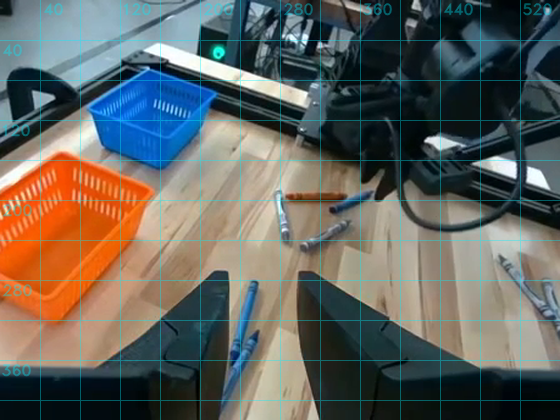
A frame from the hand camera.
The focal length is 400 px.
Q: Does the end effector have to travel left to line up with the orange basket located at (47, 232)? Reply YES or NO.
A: YES
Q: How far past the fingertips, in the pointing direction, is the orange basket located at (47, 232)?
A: approximately 26.8 cm
